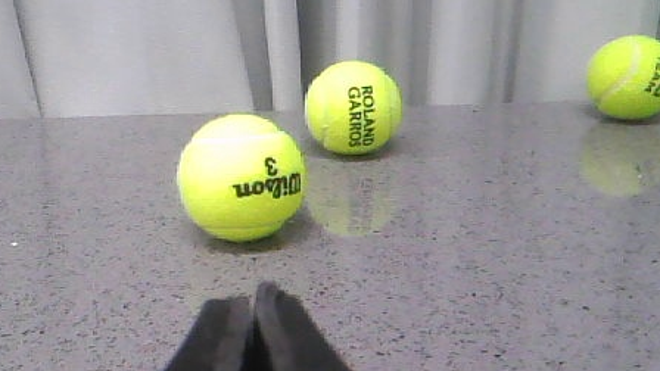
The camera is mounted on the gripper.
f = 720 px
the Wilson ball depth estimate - 350mm
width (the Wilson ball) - 65mm
